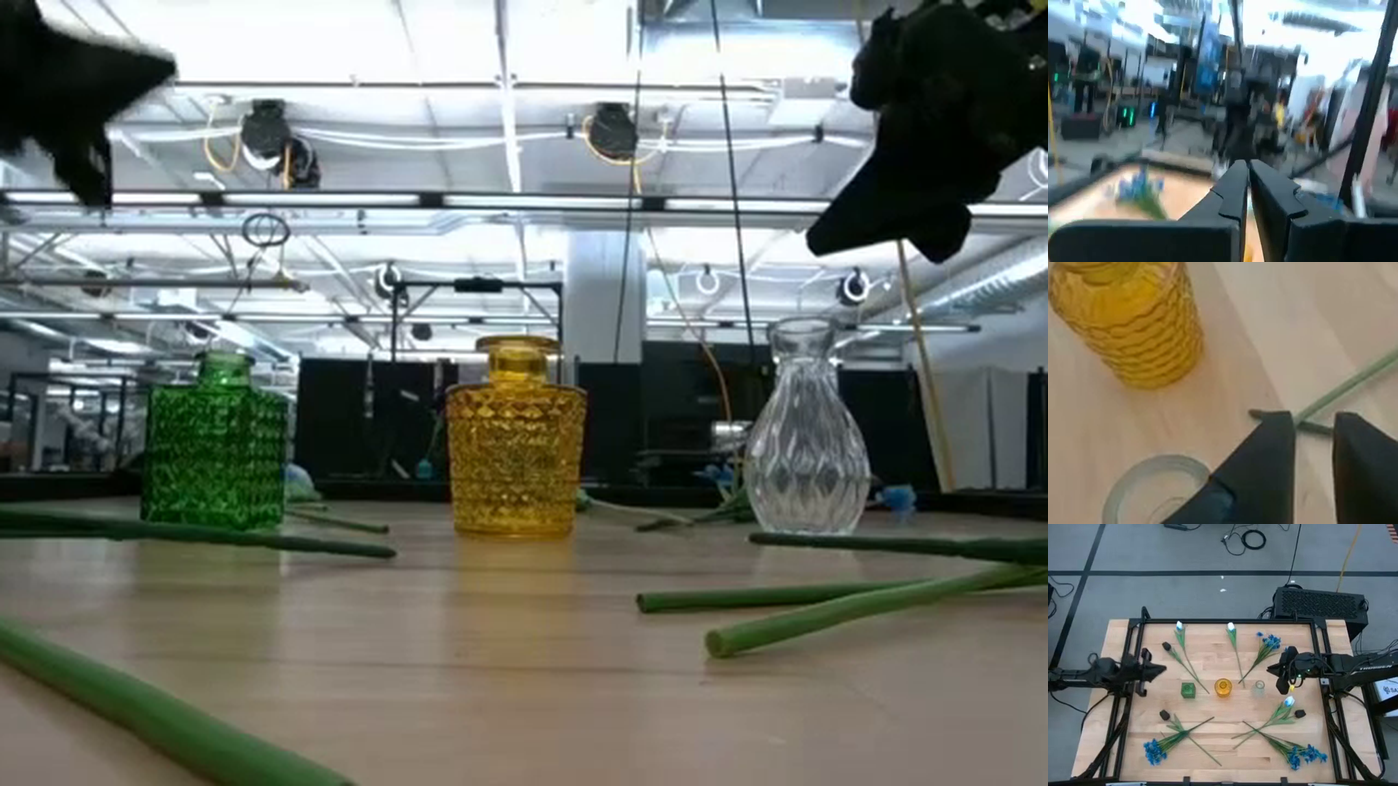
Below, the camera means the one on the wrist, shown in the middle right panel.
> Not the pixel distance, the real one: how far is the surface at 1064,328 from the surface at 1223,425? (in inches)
Approximately 5.3 in
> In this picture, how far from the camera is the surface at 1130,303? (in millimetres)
Approximately 261 mm
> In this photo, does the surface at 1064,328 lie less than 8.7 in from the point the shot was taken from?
No
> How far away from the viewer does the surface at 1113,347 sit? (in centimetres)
Approximately 28.1 cm
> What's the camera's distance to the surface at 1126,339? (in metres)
Approximately 0.275 m
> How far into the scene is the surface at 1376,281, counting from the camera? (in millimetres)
Approximately 335 mm
